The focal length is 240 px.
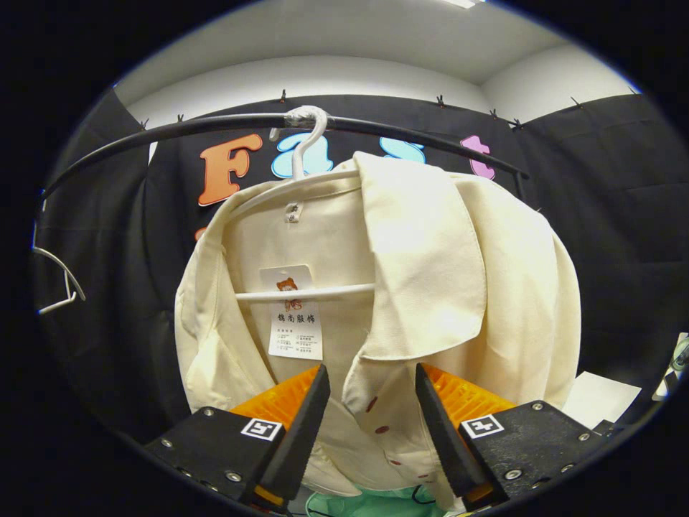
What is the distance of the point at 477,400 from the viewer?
0.074 m

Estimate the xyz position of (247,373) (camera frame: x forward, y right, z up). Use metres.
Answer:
(0.196, -0.105, -0.133)

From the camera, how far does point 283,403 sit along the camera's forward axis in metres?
0.092

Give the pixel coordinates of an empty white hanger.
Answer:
(62, 283)

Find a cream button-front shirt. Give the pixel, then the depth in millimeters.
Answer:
(425, 281), 113 millimeters

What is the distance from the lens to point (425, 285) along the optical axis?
113 millimetres

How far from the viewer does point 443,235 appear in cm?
12.1

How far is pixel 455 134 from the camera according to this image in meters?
0.935

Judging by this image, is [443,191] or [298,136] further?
[298,136]

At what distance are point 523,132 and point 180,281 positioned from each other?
221.4 centimetres

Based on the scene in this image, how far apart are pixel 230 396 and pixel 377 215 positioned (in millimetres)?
227

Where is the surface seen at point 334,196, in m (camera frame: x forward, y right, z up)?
(0.184, -0.009, 0.058)

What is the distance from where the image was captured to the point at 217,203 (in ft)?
2.721

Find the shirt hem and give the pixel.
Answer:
(365, 473)

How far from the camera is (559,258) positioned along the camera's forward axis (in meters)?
0.104

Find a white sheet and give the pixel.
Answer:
(599, 399)

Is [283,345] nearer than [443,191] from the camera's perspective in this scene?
No

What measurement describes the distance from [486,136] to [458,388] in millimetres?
1458

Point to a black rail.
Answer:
(194, 128)

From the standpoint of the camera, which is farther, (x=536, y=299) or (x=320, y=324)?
(x=320, y=324)

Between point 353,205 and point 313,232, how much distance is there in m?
0.042

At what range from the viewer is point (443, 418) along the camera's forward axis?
0.066m
